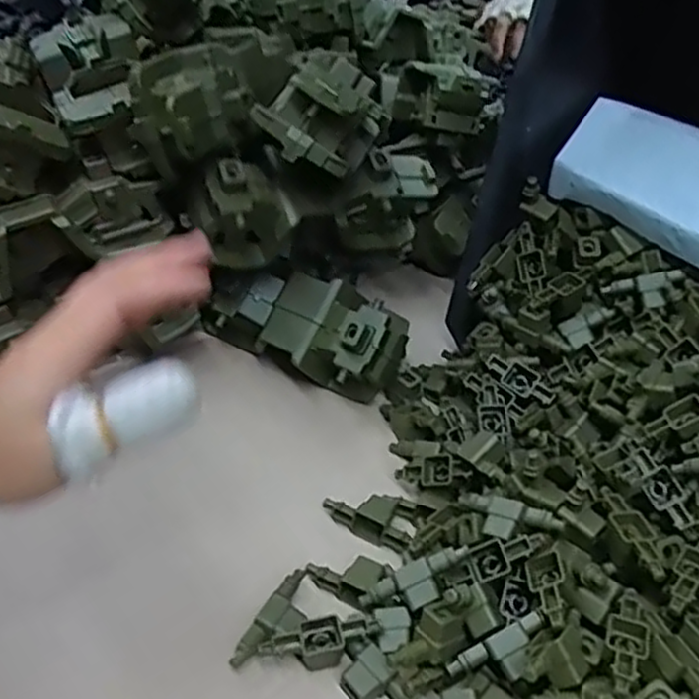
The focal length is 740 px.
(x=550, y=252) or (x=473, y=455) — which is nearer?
(x=473, y=455)

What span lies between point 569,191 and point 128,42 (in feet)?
1.265

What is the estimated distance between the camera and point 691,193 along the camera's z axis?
50.5cm

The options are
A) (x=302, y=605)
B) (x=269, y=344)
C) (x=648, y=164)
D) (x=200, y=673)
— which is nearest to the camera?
(x=200, y=673)

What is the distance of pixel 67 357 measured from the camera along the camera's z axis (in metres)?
0.305

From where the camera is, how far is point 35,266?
52.8 centimetres

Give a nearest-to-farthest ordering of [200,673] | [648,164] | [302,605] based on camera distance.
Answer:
[200,673] < [302,605] < [648,164]

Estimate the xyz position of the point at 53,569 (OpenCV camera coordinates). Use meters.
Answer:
(-0.177, 0.131, 0.442)

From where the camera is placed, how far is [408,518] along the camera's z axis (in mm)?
497

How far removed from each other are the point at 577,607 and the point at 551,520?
0.163 ft

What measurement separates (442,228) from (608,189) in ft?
0.609

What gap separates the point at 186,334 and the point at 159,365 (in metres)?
0.327

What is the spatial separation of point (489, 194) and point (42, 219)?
32.1 cm

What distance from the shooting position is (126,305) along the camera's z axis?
32.2 cm

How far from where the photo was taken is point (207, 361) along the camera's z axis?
0.626m

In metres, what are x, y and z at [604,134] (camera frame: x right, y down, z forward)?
(0.187, -0.157, 0.541)

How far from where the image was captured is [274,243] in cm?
54.8

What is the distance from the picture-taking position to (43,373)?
29.9 centimetres

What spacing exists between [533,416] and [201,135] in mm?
294

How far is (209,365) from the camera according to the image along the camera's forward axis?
2.036 ft

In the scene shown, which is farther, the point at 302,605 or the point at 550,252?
the point at 550,252

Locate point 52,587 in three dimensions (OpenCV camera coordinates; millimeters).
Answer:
(-174, 140, 433)
